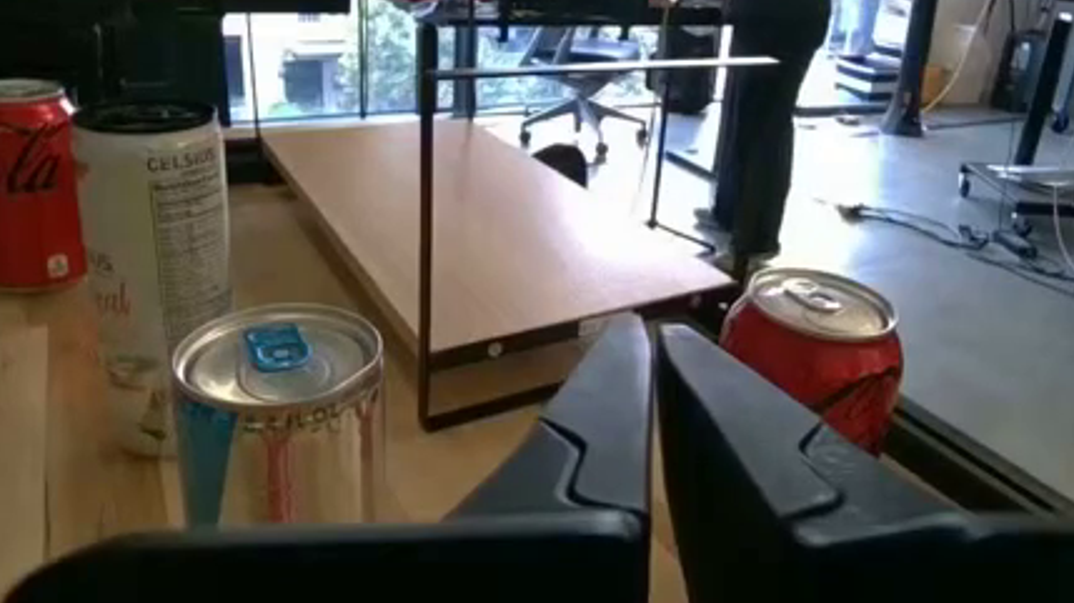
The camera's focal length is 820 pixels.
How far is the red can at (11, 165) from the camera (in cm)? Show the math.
Real size ≈ 12.6 cm
Edge pixels: (3, 82), (25, 288)
Apparent size = √((25 − 3)² + (288 − 82)²) = 207 px
Depth = focal length × real size / apparent size = 820 × 12.6 / 207 = 49.9 cm
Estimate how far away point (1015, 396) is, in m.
2.12
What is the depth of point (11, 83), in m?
0.49
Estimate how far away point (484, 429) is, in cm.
40.8
